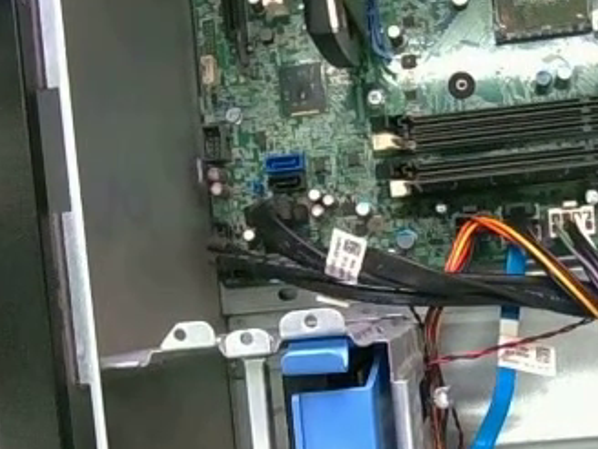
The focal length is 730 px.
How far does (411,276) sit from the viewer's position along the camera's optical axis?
0.841ft

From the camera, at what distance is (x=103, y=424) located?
0.633ft

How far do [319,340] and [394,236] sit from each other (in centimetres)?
14.0

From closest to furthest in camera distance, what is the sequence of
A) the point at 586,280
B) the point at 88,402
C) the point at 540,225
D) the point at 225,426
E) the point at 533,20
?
the point at 88,402
the point at 586,280
the point at 540,225
the point at 533,20
the point at 225,426

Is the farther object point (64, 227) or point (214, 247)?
point (214, 247)

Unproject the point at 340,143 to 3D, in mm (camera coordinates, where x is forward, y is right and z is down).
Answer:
(337, 19, -36)

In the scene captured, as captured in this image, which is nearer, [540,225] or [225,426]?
[540,225]

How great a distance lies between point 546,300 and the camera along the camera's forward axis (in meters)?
0.26

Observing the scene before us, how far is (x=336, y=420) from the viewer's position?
0.19m

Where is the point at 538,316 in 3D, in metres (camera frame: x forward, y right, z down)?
(0.273, 0.094, 0.036)

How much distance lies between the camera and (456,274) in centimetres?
25.8

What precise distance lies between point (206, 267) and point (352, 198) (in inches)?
2.88

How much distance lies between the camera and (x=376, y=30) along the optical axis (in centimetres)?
32.6

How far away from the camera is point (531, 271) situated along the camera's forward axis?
10.82 inches

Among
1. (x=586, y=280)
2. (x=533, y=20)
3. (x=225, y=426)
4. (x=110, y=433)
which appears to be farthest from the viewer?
(x=225, y=426)

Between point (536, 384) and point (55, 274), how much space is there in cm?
22.3

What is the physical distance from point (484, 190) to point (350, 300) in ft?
0.28

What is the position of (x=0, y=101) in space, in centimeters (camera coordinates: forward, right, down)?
(19.7, -7.4, -3.0)

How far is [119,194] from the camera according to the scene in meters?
0.26

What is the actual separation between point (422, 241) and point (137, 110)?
0.425 feet

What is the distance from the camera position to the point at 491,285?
0.26 meters

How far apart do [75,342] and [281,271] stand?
0.10 m

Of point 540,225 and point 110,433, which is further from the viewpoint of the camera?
point 540,225
